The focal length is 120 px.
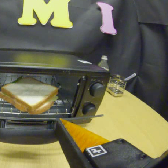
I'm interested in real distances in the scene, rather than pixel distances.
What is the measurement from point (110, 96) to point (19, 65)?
494 millimetres

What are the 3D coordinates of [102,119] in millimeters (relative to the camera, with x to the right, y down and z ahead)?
(75, 134, 396)

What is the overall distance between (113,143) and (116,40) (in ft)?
3.109

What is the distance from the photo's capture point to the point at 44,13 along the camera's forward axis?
0.599 meters

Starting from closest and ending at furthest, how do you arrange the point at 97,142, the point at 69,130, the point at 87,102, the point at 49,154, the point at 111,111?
the point at 97,142 < the point at 69,130 < the point at 49,154 < the point at 87,102 < the point at 111,111

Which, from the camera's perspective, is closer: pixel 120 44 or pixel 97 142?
pixel 97 142

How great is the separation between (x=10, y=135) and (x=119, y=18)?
3.678 ft

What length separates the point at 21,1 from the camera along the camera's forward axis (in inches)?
19.96

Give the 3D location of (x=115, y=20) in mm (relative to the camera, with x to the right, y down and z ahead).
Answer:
(330, -560, 849)

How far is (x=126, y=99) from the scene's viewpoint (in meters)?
0.592

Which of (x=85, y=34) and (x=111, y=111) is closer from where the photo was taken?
(x=111, y=111)

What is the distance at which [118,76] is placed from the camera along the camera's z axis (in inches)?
25.74

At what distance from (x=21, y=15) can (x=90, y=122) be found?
2.352 feet

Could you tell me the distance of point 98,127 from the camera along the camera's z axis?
13.95 inches

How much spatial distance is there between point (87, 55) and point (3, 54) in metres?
0.592

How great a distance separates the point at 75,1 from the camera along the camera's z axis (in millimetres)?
686

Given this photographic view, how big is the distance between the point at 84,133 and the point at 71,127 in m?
0.020

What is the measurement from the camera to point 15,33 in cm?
53.9

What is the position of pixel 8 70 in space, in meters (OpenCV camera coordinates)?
(-0.135, -0.028, 0.185)

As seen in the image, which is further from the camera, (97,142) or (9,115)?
(9,115)

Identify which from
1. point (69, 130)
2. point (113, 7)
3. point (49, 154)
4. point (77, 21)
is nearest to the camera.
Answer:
point (69, 130)

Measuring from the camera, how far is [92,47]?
2.615 ft

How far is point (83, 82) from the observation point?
27.1cm
